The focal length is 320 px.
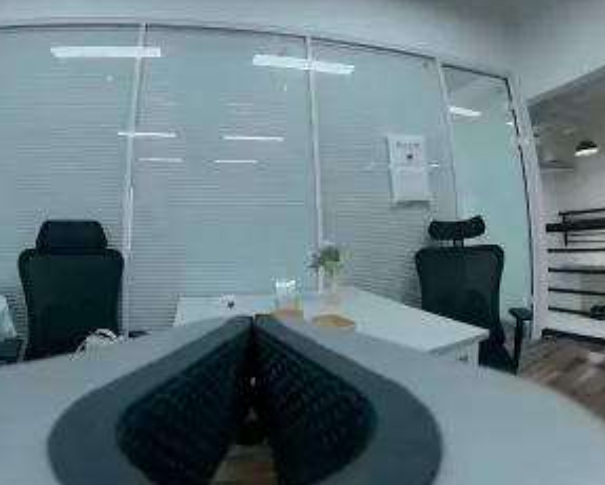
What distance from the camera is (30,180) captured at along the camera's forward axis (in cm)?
136.0

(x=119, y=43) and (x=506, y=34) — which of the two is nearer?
(x=119, y=43)

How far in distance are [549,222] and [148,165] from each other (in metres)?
3.714

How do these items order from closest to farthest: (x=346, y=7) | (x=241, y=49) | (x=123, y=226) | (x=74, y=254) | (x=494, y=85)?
1. (x=74, y=254)
2. (x=123, y=226)
3. (x=241, y=49)
4. (x=346, y=7)
5. (x=494, y=85)

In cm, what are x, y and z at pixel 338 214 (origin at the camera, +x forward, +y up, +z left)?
(195.1, 16.8, -21.9)

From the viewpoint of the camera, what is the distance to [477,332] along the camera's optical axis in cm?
104.3

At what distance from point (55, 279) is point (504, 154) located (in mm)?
3291

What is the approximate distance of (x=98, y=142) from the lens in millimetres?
1472

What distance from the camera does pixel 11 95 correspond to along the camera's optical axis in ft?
4.149

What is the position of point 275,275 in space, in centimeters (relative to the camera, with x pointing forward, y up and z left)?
(183.7, -18.7, 15.2)

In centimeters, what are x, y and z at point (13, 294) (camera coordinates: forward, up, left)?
(136.6, -37.9, 153.5)

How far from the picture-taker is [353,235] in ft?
6.527

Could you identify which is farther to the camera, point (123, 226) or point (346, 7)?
point (346, 7)

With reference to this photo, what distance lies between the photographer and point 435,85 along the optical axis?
7.219 feet

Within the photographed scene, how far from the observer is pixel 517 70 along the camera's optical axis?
253.7 cm

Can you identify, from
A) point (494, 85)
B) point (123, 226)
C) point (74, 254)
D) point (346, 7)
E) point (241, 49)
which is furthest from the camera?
point (494, 85)

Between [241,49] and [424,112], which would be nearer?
[241,49]

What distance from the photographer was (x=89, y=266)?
1408mm

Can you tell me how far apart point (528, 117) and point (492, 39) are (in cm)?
80.3

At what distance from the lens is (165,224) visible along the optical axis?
5.336ft

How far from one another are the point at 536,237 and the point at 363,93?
1.992 meters

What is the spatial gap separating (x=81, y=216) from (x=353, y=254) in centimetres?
158.2

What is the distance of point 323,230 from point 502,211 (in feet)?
5.341
